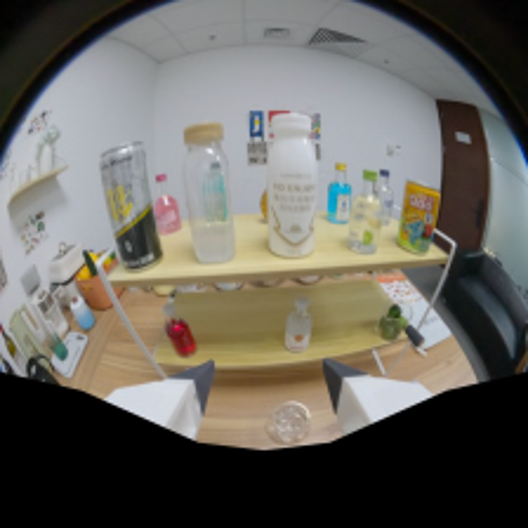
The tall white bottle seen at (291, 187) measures 0.048 meters across.
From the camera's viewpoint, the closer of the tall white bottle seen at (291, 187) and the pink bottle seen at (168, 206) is the tall white bottle.
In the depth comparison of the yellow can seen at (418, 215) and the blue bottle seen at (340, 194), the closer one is the yellow can.
